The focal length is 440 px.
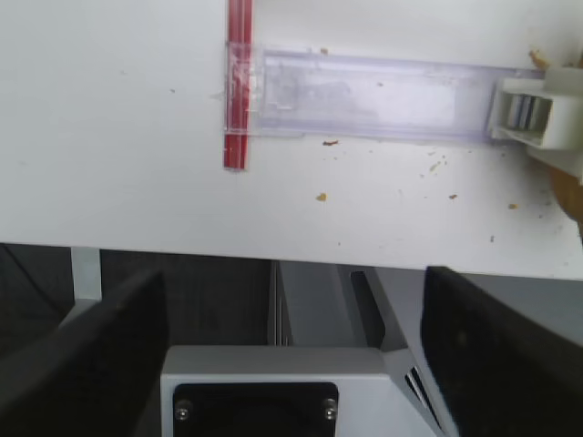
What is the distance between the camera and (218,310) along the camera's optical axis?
3.452ft

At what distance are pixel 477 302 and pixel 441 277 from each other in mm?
15

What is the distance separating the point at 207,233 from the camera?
22.6cm

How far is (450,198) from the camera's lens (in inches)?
8.81

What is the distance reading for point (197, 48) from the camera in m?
0.20

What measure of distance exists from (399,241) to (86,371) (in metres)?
0.18

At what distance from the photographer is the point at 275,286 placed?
85.8cm

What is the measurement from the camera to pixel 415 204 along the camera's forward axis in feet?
0.73

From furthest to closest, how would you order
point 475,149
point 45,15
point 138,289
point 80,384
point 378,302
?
1. point 378,302
2. point 475,149
3. point 45,15
4. point 138,289
5. point 80,384

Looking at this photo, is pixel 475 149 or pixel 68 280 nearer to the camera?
pixel 475 149

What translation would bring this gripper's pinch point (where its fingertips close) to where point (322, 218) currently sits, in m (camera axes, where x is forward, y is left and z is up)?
(0.104, -0.014, 0.017)

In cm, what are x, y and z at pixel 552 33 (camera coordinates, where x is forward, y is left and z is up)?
(19.7, -11.4, 7.2)

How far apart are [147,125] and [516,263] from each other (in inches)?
7.86

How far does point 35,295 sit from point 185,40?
3.361 ft

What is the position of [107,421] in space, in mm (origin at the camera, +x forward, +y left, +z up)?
(86, 35, -43)

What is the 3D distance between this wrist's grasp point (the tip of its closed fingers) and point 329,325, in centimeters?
54.1

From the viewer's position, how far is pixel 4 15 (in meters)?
0.19

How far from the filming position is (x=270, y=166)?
215 mm

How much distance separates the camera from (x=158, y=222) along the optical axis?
8.78 inches

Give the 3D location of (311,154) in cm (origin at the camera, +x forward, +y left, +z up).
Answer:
(21.4, -0.9, 2.1)

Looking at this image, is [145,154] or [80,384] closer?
[80,384]

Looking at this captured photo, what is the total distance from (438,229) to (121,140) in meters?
0.16

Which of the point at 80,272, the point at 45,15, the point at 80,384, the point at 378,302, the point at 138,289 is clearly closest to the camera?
the point at 80,384

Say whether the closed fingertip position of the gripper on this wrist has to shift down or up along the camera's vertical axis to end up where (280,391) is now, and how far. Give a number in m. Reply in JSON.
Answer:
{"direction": "down", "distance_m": 0.069}

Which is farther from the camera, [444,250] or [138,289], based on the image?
[444,250]

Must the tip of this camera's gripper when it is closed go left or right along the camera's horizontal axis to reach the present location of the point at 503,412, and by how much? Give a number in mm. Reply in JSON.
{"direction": "right", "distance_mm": 36}

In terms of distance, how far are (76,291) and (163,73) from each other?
962 millimetres
